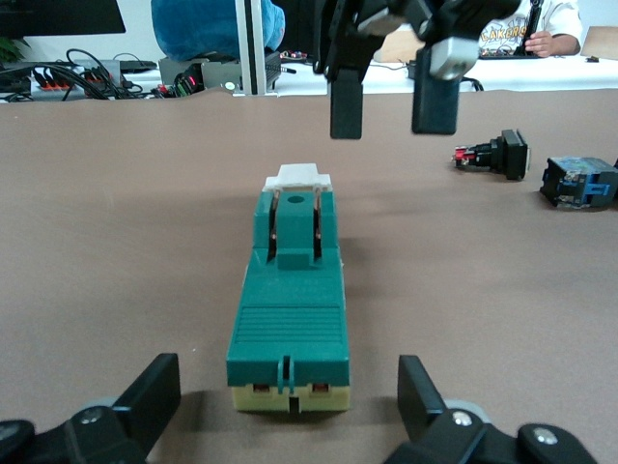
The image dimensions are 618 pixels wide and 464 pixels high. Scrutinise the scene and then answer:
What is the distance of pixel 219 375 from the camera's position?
15.7cm

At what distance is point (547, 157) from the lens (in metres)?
0.389

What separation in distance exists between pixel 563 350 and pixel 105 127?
559 millimetres

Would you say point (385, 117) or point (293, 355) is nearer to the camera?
point (293, 355)

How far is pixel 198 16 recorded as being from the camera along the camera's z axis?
0.713 m

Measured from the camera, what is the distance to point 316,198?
0.657ft

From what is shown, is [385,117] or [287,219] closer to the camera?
[287,219]

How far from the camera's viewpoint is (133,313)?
0.190 metres

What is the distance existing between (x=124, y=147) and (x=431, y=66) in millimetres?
365

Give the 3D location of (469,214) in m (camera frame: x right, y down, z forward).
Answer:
(0.118, -0.017, 0.280)

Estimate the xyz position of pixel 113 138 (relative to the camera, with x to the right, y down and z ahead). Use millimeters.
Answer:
(-247, -121, 461)

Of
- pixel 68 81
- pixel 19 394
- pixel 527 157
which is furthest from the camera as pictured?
pixel 68 81

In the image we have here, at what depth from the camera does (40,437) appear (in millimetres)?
104

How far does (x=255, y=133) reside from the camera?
1.548 ft

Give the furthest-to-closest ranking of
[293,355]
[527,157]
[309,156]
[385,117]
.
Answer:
[385,117] → [309,156] → [527,157] → [293,355]

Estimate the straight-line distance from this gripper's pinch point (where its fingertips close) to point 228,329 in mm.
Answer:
38

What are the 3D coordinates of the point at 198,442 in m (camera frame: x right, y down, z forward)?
(-0.040, 0.073, 0.132)

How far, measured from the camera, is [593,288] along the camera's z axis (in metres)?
0.203

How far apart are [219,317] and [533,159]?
0.356 m

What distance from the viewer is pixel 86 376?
156 mm

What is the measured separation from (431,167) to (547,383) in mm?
249

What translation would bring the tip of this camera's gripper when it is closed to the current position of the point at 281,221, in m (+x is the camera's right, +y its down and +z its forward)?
(-0.004, -0.069, 0.016)

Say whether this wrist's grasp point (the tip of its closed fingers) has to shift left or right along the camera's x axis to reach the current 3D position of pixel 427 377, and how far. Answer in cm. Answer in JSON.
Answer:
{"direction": "right", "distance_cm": 5.1}

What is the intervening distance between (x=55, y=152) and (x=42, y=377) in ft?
1.151

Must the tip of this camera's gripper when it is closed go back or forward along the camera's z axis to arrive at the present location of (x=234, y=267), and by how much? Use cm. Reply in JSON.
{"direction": "forward", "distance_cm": 6.0}

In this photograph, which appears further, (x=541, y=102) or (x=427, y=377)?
(x=541, y=102)

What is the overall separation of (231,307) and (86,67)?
0.767 meters
